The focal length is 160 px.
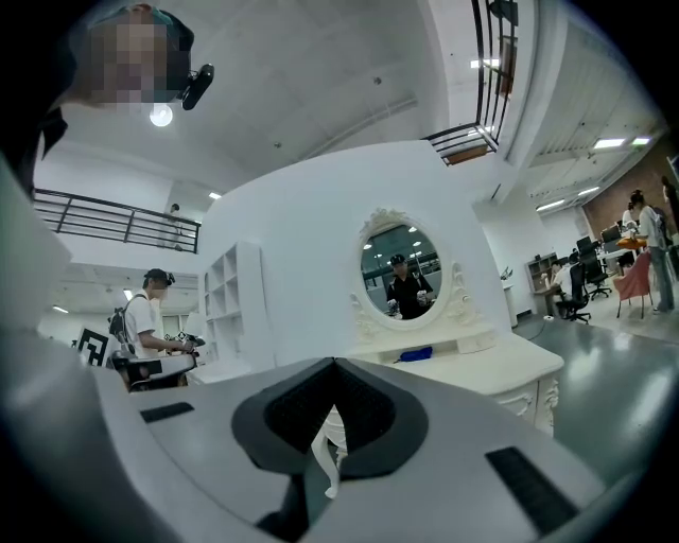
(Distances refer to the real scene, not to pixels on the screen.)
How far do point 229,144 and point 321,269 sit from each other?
16.522ft

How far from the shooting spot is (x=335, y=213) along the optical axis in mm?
1108

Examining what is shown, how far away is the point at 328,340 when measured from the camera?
3.497 feet

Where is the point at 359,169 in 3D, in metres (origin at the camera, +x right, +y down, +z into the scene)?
(0.177, -0.821, 1.038)

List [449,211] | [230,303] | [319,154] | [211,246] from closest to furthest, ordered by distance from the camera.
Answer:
[449,211]
[230,303]
[211,246]
[319,154]

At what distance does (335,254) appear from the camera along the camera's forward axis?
1.083 m

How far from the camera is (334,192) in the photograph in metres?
1.128

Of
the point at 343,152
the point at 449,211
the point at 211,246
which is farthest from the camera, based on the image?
the point at 211,246

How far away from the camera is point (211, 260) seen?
2.220 meters

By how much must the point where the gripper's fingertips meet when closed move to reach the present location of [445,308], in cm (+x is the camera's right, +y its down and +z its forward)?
(56.1, 8.9, 60.4)

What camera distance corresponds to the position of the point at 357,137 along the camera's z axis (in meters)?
3.917

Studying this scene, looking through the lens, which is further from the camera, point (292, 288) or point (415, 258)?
point (292, 288)

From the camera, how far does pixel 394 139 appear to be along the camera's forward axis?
3.400m

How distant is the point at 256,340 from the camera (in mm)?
1226

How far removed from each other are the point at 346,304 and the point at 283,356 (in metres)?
0.763

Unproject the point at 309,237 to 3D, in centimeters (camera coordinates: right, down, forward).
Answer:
(-20.3, -33.7, 121.9)

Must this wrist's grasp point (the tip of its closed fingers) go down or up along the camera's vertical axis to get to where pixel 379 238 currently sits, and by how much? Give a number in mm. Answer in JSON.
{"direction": "up", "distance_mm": 312}

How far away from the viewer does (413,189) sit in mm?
841

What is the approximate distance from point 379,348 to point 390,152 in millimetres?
1282

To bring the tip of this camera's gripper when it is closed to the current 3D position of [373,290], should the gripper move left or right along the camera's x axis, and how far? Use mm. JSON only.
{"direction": "right", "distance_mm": 241}

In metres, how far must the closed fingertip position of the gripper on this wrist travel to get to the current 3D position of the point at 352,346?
0.948

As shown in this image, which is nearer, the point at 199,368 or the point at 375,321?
the point at 375,321

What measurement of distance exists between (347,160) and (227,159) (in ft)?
16.184

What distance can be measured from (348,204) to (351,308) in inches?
28.11

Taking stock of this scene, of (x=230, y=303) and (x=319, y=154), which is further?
(x=319, y=154)

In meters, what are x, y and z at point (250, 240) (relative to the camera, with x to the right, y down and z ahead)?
(-0.951, -0.451, 1.658)

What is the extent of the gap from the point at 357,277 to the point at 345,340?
1.372ft
